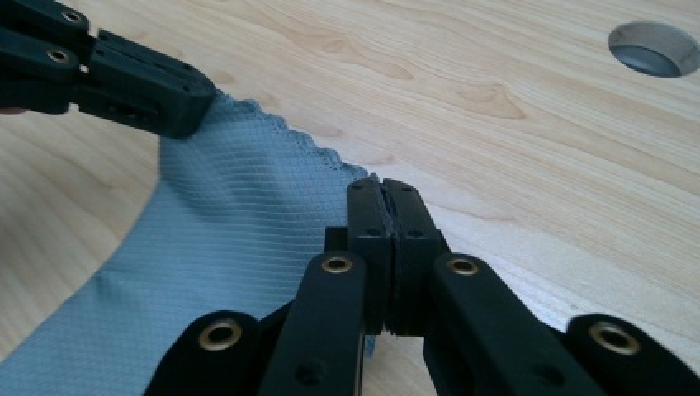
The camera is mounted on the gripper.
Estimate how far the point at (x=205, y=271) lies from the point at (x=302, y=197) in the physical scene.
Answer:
6.2cm
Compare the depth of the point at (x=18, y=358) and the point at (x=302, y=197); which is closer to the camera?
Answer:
the point at (x=302, y=197)
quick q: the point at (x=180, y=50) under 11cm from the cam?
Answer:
no
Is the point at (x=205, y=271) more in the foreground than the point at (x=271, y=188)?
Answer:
no
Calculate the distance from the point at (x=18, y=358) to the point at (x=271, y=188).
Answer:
12.7cm
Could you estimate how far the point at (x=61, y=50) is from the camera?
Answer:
10.8cm
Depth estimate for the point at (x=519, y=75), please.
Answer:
21.1cm
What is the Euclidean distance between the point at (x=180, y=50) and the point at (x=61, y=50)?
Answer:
15.4cm
